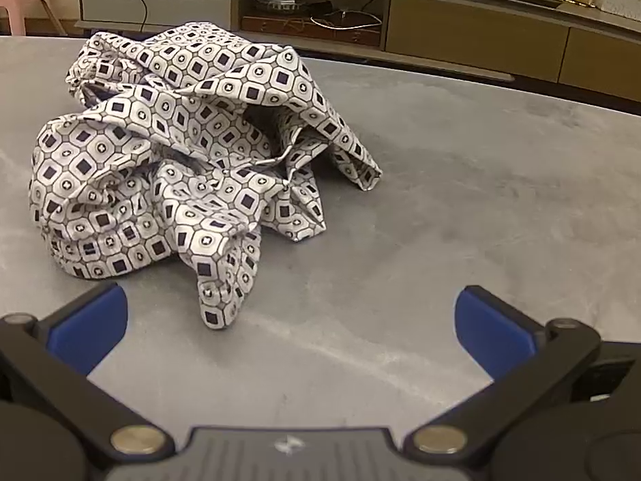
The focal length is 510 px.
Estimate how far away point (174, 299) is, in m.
0.25
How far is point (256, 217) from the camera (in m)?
0.26
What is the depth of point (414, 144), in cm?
41.1
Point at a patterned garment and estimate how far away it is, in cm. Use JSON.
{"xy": [202, 129], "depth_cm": 29.1}
